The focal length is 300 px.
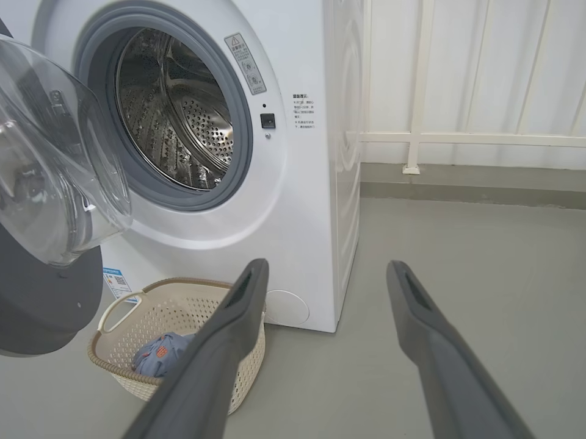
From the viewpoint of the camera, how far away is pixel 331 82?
39.8cm

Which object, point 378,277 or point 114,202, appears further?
point 378,277

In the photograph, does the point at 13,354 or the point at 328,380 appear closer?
the point at 13,354

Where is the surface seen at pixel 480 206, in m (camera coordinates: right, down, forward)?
(0.672, -0.046, 1.025)

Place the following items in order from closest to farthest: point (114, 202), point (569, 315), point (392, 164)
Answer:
1. point (114, 202)
2. point (569, 315)
3. point (392, 164)

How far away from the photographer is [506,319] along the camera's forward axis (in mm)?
586

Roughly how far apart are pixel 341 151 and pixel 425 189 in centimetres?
73.4

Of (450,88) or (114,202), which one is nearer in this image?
(114,202)

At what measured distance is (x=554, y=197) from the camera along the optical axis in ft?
3.099

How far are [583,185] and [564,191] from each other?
94 millimetres

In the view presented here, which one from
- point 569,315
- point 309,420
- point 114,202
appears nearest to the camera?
point 114,202

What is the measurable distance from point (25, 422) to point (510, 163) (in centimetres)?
157.0

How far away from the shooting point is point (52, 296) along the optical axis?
31.4cm

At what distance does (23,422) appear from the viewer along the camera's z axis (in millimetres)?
531

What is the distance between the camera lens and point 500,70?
951 mm

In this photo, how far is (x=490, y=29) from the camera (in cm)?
91.6

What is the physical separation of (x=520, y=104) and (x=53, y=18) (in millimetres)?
1265

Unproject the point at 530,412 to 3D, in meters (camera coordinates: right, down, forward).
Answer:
(0.370, 0.303, 0.427)

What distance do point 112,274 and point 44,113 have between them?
1.618ft

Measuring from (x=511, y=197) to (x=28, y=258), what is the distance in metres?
1.249

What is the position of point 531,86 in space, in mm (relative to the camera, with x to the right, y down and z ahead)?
(777, -435, 900)

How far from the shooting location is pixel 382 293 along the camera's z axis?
2.301 feet

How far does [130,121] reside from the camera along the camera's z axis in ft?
1.895
